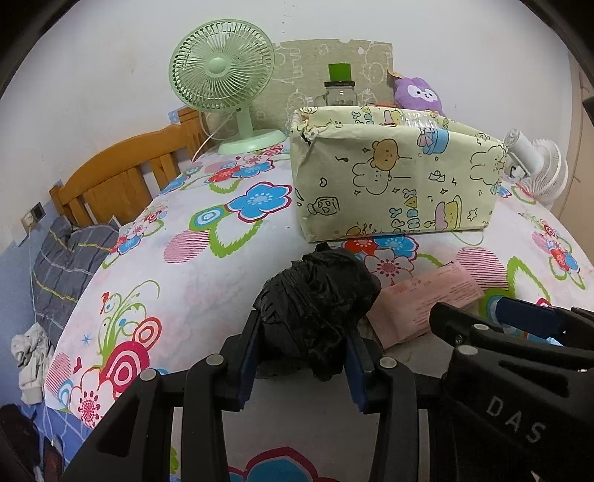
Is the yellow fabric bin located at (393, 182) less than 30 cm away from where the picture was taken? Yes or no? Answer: yes
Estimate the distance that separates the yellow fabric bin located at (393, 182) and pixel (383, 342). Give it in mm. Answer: 112 mm
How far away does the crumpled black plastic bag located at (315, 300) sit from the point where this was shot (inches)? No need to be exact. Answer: 4 in
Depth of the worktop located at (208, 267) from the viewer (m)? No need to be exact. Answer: 0.19 m
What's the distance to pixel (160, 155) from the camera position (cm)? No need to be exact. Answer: 58 cm
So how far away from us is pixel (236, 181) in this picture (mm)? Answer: 324 mm
